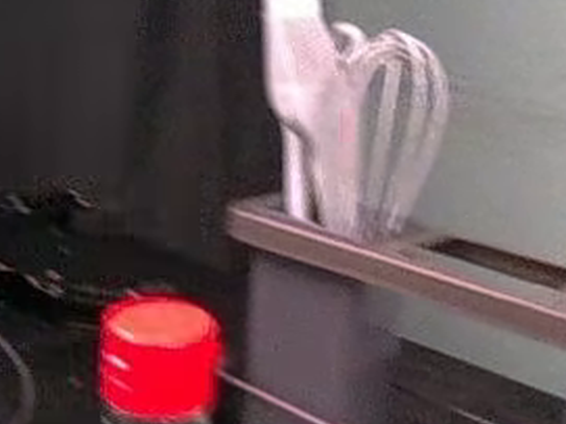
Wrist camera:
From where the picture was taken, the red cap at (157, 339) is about 0.208 m away.
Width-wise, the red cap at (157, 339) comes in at 0.030 m.
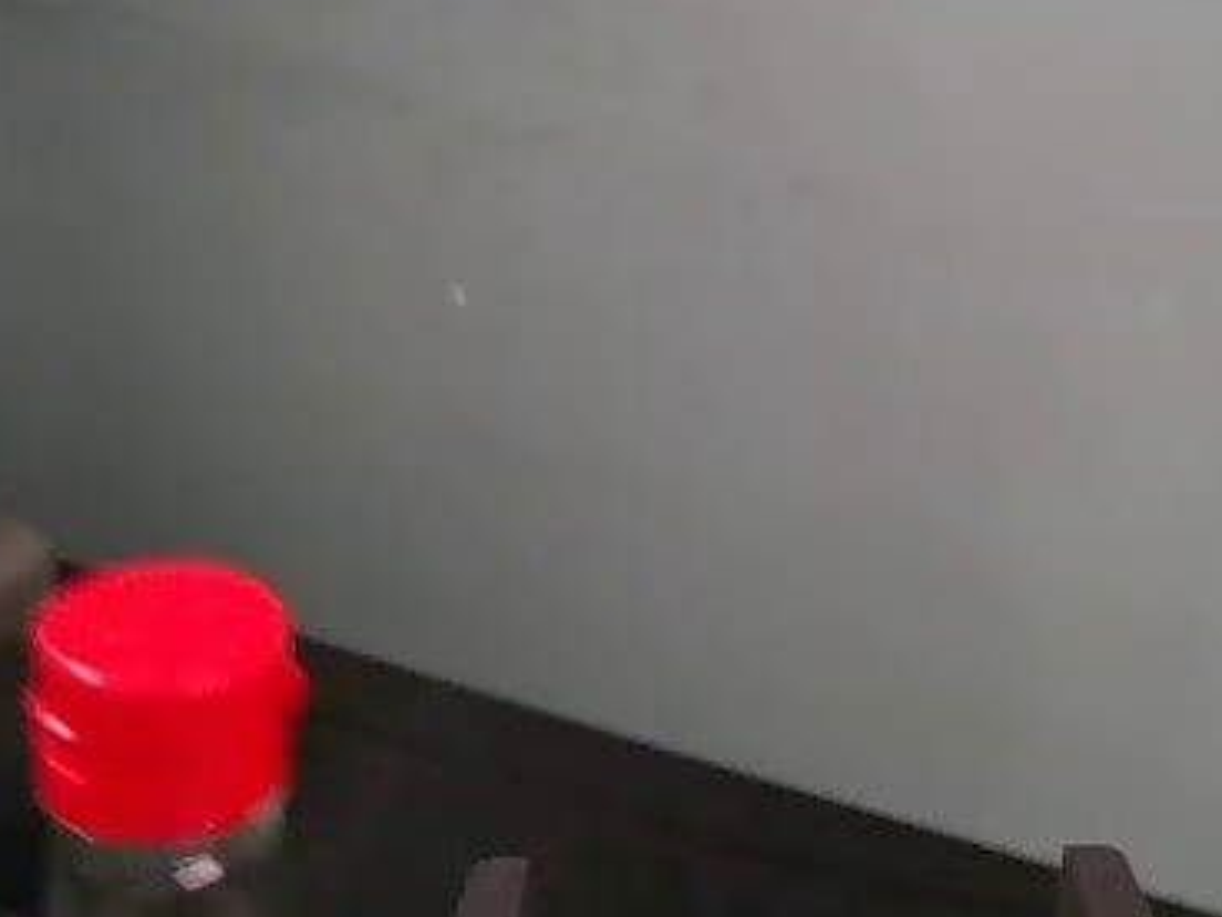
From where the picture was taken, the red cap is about 0.148 m away.
